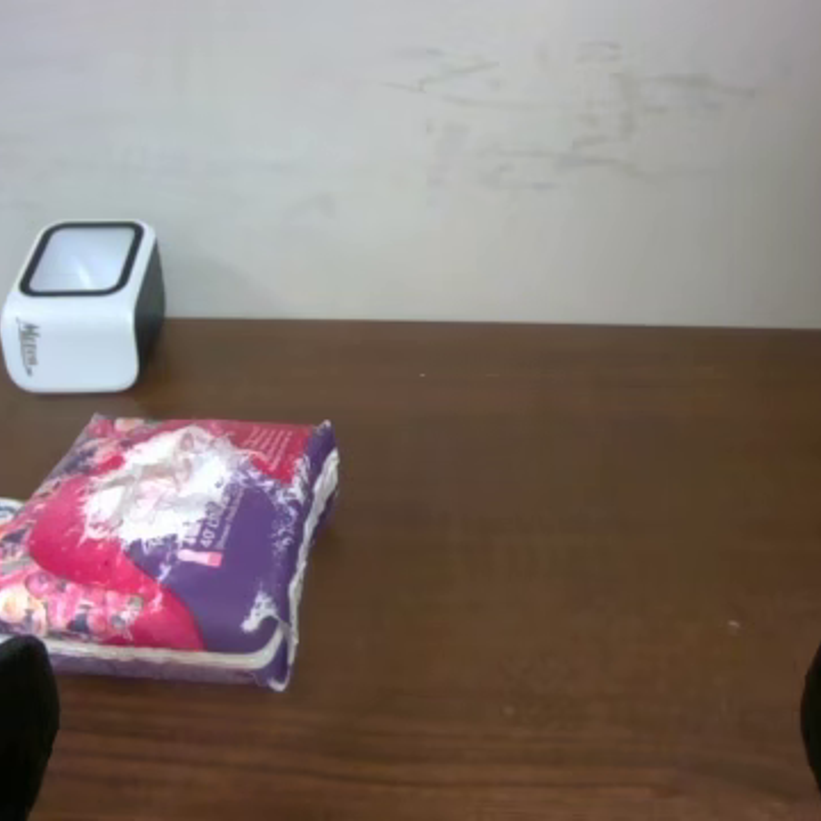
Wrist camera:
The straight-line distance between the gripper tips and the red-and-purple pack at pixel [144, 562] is 20.9 cm.
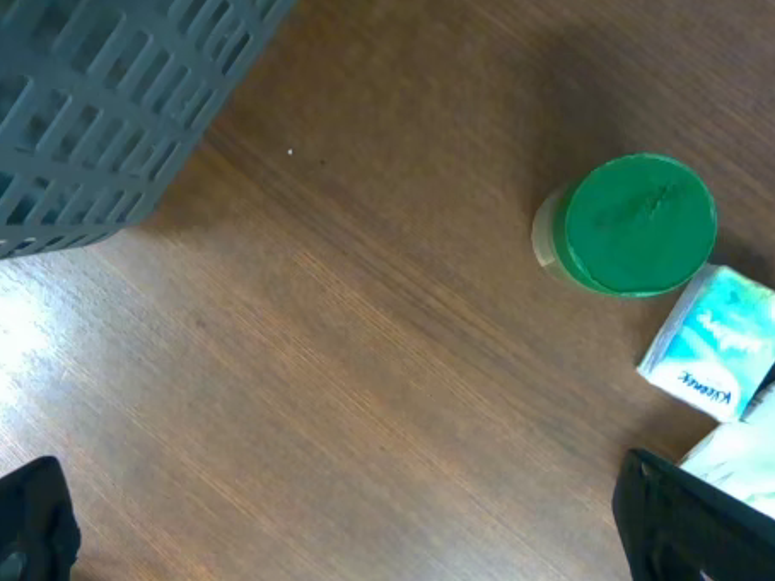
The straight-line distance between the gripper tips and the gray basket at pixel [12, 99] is 17.3 cm.
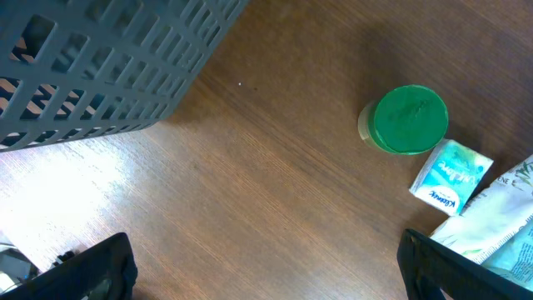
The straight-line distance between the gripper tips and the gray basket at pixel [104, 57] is 17.4 cm.
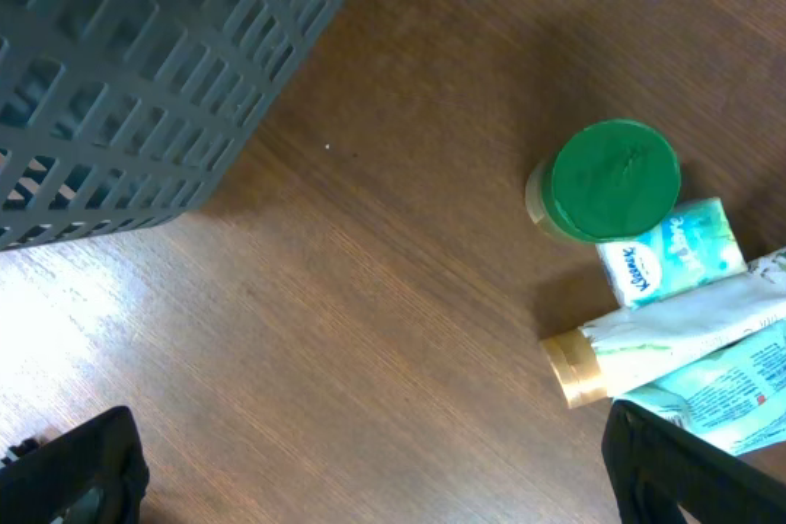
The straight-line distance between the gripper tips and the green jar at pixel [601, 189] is 21.1 cm.
